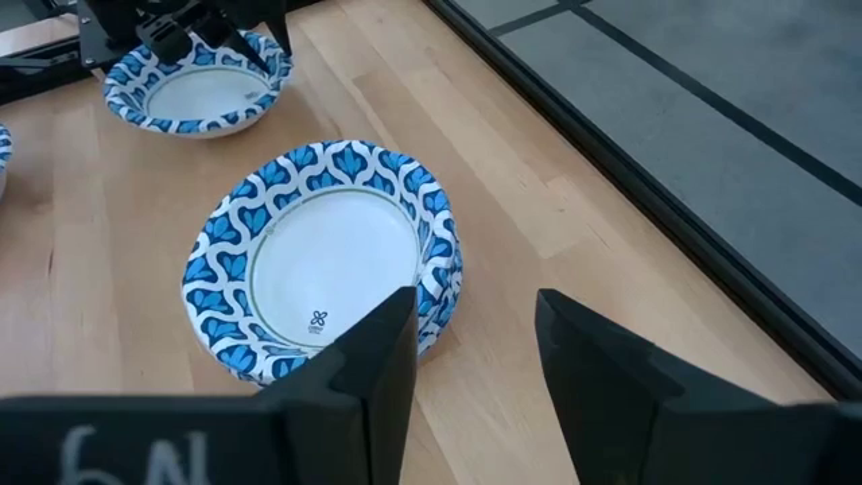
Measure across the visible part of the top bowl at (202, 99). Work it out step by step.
Physical span ≈ 17.2 cm
Edge pixels: (104, 88), (283, 84)
Apparent span = √((283 − 104)² + (88 − 84)²) = 179 px
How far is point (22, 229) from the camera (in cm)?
41.1
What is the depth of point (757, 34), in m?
2.003
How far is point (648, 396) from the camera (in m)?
0.061
